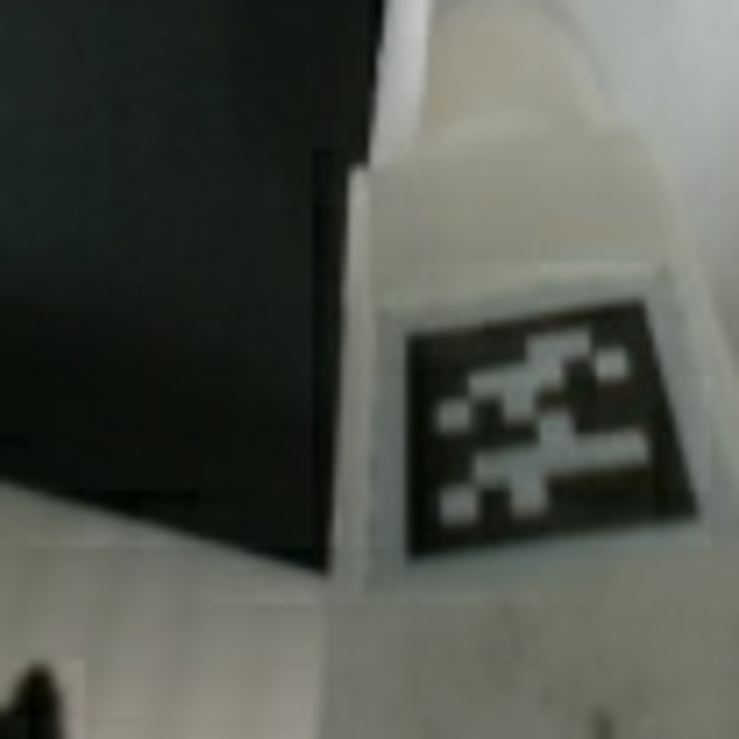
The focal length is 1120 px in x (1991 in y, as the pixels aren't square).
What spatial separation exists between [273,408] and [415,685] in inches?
3.33

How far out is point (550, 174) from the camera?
107 millimetres

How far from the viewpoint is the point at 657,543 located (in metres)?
0.07

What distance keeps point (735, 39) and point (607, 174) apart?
0.126 feet

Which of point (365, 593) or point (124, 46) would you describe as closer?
point (365, 593)

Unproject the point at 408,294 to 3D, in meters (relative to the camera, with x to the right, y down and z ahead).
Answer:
(0.003, -0.004, 0.096)

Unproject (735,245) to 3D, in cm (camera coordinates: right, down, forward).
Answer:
(4.7, -0.9, 14.2)

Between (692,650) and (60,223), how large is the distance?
100 millimetres

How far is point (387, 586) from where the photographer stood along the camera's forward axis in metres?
0.08

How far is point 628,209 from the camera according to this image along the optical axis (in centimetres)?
10.2

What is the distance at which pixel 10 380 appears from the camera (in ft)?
0.50

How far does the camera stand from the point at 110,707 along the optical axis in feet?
0.46

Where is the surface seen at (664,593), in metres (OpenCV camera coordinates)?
(0.019, 0.008, 0.072)

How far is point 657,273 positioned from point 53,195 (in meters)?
0.08

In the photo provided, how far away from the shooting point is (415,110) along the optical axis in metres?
0.11

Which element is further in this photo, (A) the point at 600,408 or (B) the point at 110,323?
(B) the point at 110,323

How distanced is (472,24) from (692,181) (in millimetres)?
32

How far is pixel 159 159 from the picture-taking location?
0.14m

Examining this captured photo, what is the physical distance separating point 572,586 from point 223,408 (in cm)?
8.6

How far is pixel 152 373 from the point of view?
0.15 meters

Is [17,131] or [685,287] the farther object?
[17,131]
